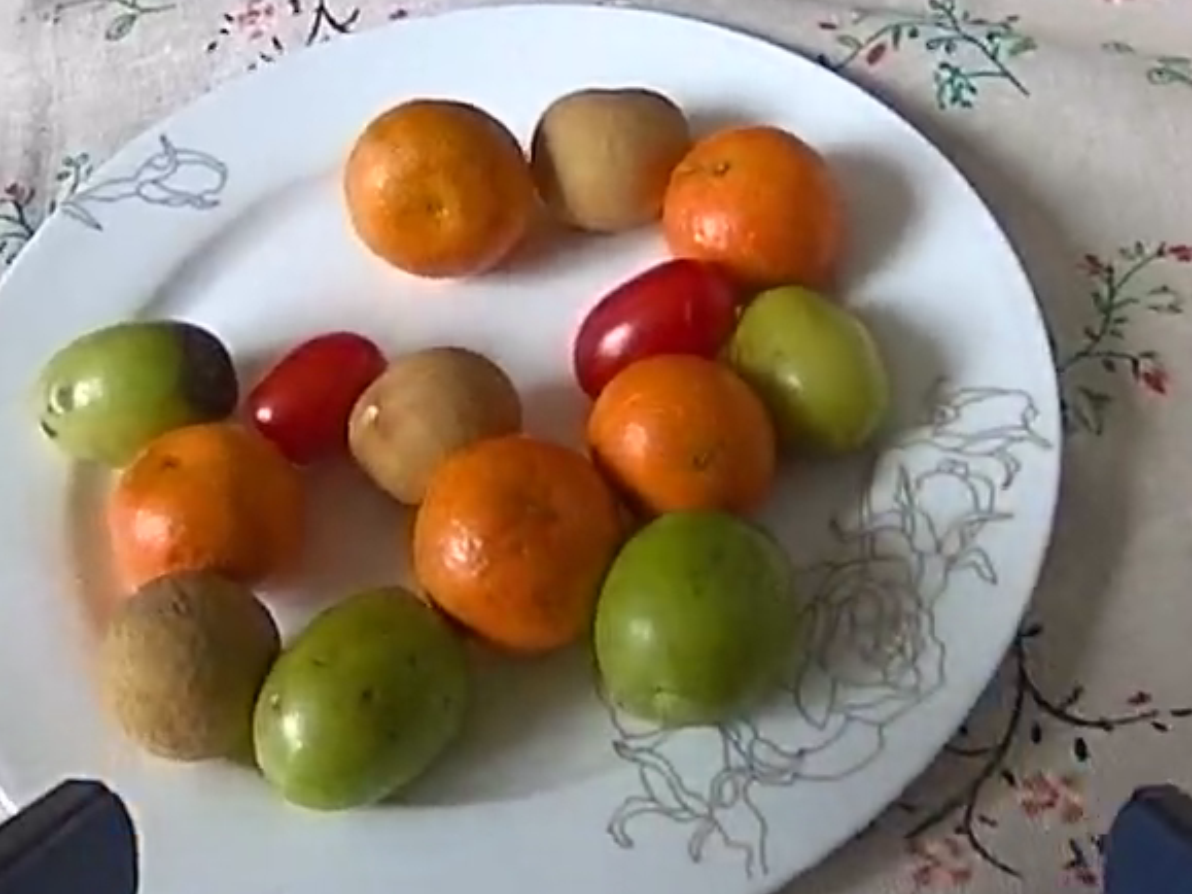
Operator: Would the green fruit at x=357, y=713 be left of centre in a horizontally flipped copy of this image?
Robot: no
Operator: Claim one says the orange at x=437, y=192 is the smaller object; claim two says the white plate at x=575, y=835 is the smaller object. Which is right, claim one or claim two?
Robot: claim one
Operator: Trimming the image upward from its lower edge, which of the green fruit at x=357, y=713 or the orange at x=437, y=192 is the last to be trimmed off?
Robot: the orange
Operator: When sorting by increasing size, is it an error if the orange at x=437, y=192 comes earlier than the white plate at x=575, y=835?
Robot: no
